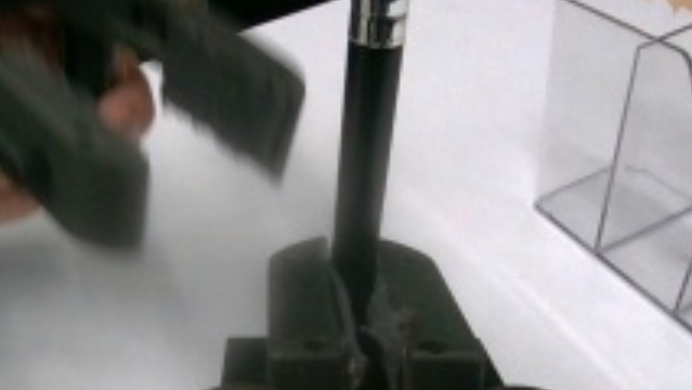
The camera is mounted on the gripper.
- I want to know how far the spot at (635,248) is from the camera. Report lengths in cm. No need to be exact.
- The camera is 28 centimetres from the spot at (635,248).
- How big is the depth gap between the spot at (4,216) and the spot at (108,131) (cm)? No need to be exact.
- by 10 centimetres
- between the spot at (635,232) and the spot at (294,225) which is further from camera
- The spot at (294,225) is further.
- Less than 60 centimetres from the camera: is that where the spot at (154,238) is? Answer yes or no.
- Yes.
- Is the spot at (449,134) less than 20 centimetres out from the lens? Answer yes or no.
- No.
- Estimate, in the real 3D scene, the distance from the spot at (449,134) to the spot at (108,131). Report lengths in cm. No need to be exact.
- Somewhere around 29 centimetres.
- Estimate the real-world distance between the spot at (4,216) and the spot at (635,248). Report lengths in cm. No need to be exact.
- I get 23 centimetres.
